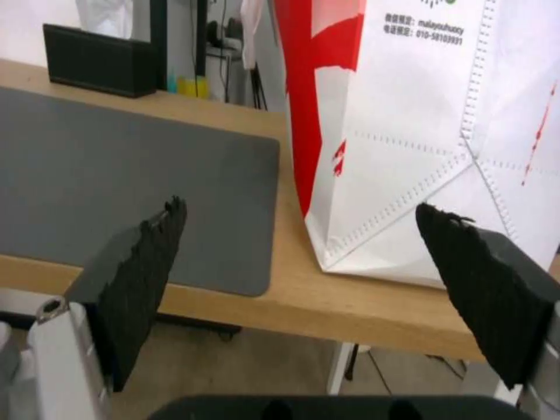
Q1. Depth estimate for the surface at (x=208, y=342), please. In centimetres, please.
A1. Looks like 122.2 centimetres.

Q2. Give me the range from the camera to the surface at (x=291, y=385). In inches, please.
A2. I'd say 45.2 inches.

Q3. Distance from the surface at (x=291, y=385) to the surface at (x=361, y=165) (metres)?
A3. Roughly 1.076 metres.

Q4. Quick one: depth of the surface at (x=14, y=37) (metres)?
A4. The surface at (x=14, y=37) sits about 0.775 metres away.

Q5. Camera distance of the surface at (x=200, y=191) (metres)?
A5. Estimated at 0.350 metres.

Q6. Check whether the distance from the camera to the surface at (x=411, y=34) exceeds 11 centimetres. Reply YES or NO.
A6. YES.

